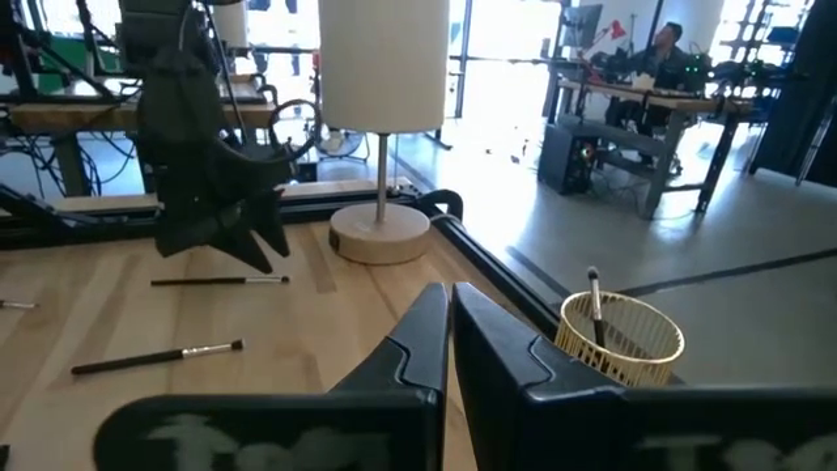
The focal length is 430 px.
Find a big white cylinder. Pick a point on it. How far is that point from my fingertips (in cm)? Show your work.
Where the fingertips would meet: at (457, 304), depth: about 10.9 cm
Big white cylinder: at (382, 34), depth: about 44.4 cm
Ahead = object depth - fingertip depth = 44.4 - 10.9 = 33.5 cm
Right of the fingertips: about -4.6 cm
Down from the fingertips: about -22.5 cm
Straight-line distance = sqrt(ahead^2 + right^2 + down^2) = sqrt(33.5^2 + (-4.6)^2 + (-22.5)^2) = 40.6 cm
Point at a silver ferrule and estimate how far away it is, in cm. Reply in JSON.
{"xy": [213, 348], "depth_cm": 38.7}
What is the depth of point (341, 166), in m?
3.68
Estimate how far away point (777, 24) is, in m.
3.85
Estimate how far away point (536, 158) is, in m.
4.12
